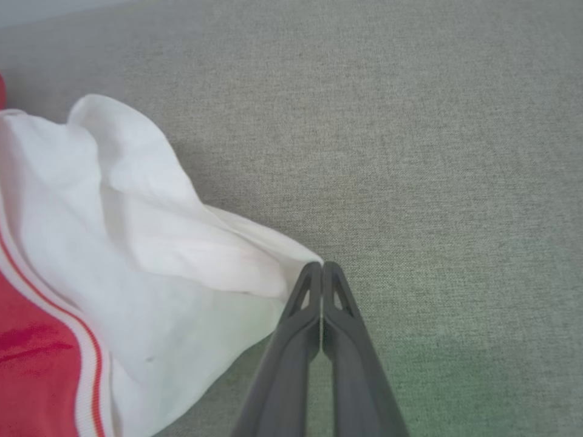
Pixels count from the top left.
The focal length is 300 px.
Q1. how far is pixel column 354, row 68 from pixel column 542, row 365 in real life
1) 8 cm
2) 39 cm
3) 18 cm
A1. 3

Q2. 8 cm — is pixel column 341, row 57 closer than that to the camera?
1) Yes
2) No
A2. 2

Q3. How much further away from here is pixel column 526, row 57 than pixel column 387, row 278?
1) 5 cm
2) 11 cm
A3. 1

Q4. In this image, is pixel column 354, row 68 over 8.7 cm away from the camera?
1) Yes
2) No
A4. 1

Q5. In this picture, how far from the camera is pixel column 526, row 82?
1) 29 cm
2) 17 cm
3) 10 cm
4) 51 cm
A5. 2

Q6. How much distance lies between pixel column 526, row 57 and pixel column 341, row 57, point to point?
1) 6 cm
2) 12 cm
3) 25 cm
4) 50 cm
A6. 2

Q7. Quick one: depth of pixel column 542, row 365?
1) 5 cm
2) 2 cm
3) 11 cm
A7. 3

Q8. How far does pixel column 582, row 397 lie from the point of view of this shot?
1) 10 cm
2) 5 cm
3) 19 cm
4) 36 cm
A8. 1

